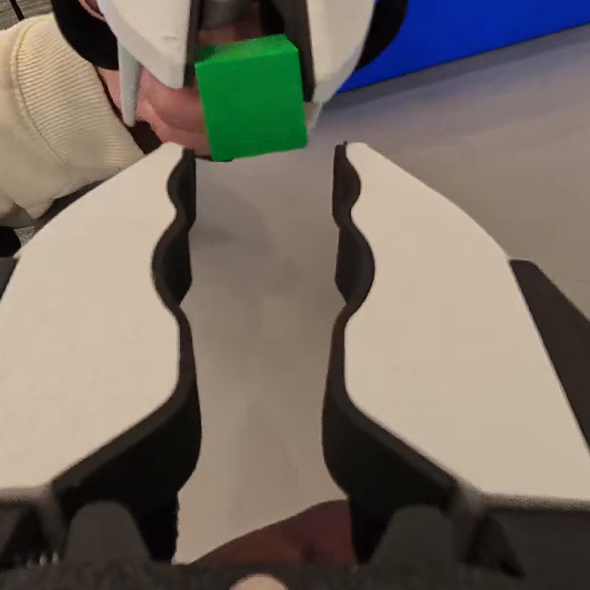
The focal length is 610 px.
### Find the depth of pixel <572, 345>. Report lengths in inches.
It's roughly 3.3 in from the lens.

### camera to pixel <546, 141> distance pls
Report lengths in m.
Roughly 0.339 m from the viewpoint.

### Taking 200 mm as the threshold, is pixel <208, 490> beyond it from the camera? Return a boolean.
True

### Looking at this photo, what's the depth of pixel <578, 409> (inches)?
3.0 in.

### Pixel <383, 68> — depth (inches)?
Estimated at 16.1 in.

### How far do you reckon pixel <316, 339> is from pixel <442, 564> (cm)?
About 21.8 cm apart.

